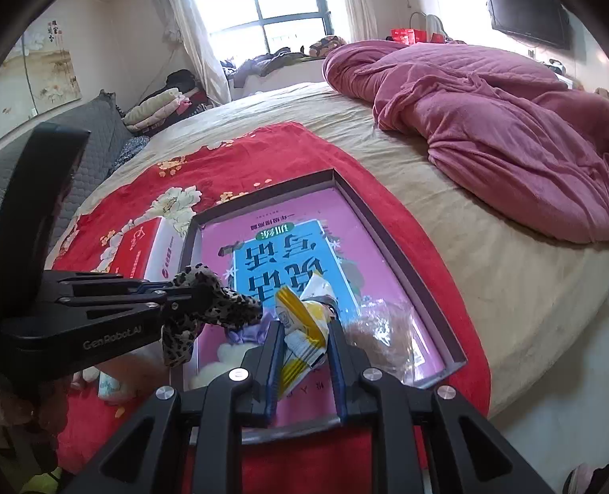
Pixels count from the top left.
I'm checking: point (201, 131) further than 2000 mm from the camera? no
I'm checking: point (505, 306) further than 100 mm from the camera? yes
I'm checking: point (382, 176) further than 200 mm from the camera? yes
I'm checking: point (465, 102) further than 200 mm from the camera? yes
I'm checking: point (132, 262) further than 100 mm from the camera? yes
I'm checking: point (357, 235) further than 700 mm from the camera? no
